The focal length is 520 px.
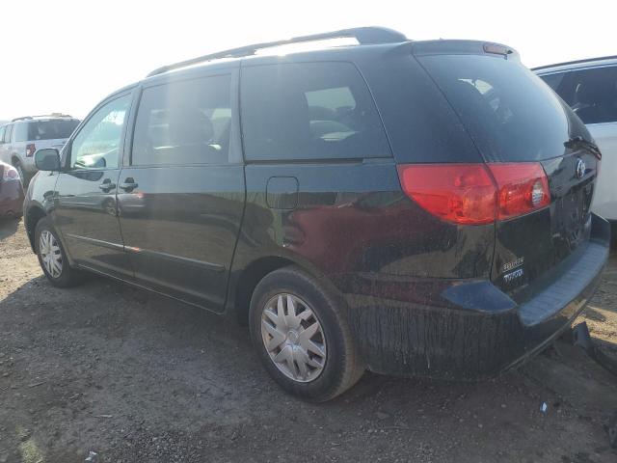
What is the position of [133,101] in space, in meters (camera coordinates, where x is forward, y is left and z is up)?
(3.66, 1.24, 0.92)

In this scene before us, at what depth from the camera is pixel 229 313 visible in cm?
303

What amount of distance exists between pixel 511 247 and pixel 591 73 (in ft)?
12.3

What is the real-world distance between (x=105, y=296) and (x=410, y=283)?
330cm

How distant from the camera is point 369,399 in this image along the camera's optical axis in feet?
9.04

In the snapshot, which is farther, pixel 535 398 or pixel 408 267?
pixel 535 398

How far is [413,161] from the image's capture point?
2.14 m

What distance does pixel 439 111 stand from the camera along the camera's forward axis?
215 centimetres

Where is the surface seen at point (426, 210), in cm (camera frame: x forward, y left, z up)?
(209, -48, 8)

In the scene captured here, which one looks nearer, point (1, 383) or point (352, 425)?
point (352, 425)

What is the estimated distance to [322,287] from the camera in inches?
97.2

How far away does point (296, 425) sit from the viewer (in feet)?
8.46

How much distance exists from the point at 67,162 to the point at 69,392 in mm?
2149

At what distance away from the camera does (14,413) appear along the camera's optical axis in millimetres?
2791

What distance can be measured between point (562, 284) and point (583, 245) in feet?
1.86

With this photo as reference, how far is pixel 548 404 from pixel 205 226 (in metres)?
2.04

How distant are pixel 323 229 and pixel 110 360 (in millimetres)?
1886

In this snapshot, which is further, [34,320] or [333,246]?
[34,320]

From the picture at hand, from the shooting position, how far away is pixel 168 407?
279 cm

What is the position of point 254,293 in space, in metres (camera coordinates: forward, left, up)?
(2.83, 0.30, -0.34)

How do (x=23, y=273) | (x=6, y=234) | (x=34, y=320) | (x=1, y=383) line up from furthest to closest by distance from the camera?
(x=6, y=234), (x=23, y=273), (x=34, y=320), (x=1, y=383)

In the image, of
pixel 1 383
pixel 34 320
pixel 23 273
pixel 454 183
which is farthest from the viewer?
pixel 23 273

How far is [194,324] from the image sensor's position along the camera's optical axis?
385 centimetres
